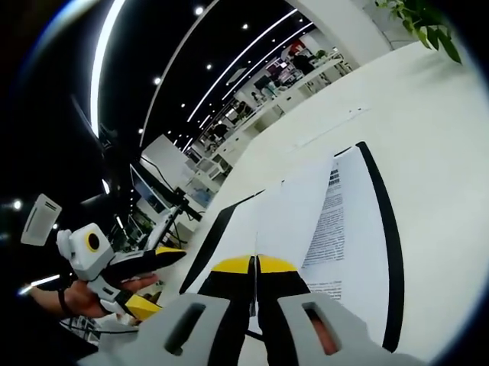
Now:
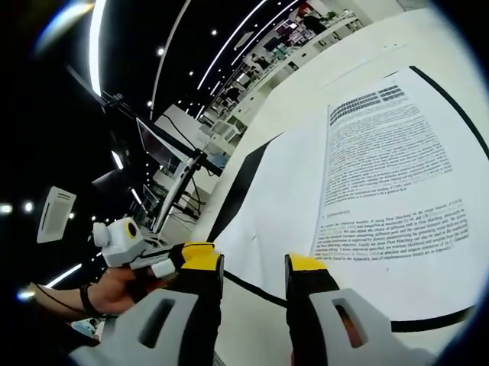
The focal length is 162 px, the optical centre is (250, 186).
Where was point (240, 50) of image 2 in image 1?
[232, 86]
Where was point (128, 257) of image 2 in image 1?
moved
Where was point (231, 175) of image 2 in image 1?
[207, 225]
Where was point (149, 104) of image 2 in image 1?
[140, 131]
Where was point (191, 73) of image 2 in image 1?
[183, 105]
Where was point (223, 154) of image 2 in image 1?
[206, 190]
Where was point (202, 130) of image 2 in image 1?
[187, 165]
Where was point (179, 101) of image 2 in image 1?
[169, 132]
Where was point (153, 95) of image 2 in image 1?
[145, 123]
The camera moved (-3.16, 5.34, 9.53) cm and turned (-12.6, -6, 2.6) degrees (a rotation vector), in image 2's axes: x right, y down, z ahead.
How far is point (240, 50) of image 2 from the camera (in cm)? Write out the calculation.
Same point in image 1: (232, 86)
Lens distortion: too large to triangulate
Estimated depth ~ 427.9 cm
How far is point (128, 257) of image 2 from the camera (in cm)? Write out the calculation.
Same point in image 1: it moved, so can't triangulate
Estimated depth ~ 16.6 cm
